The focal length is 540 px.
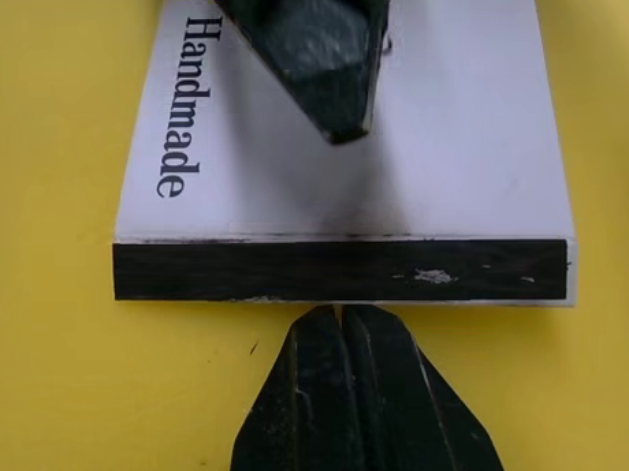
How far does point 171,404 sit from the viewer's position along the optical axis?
92 mm

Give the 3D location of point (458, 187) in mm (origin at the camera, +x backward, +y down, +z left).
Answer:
(-101, -9, -27)

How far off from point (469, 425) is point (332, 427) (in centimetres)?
1.8

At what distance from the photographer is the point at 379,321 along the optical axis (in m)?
0.088

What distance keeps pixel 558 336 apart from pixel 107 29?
12.4cm

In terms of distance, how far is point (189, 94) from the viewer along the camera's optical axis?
0.114 meters

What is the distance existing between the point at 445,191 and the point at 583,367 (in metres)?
0.042

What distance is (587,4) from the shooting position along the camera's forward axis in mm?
151

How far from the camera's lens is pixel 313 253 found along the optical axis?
9.7 centimetres

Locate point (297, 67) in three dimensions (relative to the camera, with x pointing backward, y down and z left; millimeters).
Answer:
(-70, -21, 2)

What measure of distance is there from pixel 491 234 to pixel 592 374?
3.3 centimetres

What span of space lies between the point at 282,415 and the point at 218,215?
0.145ft

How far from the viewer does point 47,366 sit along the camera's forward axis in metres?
0.094

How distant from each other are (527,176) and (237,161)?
55 mm

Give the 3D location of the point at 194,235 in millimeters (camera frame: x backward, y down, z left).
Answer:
(-98, 0, 22)

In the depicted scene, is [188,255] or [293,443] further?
[188,255]

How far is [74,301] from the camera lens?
0.328 ft

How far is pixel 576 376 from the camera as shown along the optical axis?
0.099m

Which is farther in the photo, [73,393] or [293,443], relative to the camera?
[73,393]

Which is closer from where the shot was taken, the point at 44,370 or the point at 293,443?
the point at 293,443

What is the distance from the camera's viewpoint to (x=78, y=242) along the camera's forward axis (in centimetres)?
10.5
